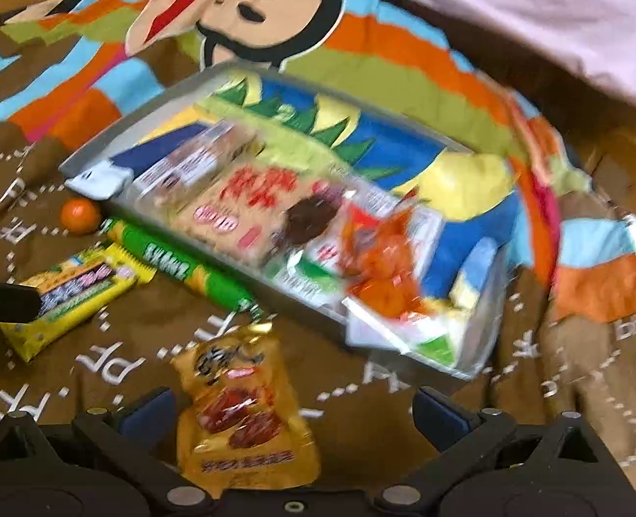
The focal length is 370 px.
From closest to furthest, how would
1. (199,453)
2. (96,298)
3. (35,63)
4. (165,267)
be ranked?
(199,453), (96,298), (165,267), (35,63)

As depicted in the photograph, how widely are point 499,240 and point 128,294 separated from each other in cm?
28.5

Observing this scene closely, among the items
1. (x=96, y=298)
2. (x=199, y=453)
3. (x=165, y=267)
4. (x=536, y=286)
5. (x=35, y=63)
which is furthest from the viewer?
(x=35, y=63)

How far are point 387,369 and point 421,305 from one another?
49mm

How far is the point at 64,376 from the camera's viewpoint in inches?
6.05

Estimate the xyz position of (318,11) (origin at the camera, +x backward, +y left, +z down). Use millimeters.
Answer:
(-444, -6, -360)

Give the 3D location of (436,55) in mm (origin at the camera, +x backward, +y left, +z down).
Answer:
(-436, -166, -285)

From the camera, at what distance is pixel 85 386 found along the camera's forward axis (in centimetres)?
15.2

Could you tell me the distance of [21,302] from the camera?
5.15 inches

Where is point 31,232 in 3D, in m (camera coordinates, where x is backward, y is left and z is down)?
(-0.213, 0.212, -0.027)

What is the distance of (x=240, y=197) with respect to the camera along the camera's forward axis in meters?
0.266

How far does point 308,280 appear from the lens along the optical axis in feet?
0.797

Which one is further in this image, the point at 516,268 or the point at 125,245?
the point at 516,268

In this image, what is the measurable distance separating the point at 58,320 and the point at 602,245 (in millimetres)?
460

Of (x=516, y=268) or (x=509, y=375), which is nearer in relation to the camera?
(x=509, y=375)

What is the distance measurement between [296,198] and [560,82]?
0.731m

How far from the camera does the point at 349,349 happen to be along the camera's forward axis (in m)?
0.212

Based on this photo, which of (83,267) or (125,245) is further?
(125,245)

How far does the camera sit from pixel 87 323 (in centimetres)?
18.5

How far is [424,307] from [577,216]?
9.85 inches

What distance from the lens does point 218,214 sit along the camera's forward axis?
0.254 m

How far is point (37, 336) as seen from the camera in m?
0.158

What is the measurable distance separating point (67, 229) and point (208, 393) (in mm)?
178
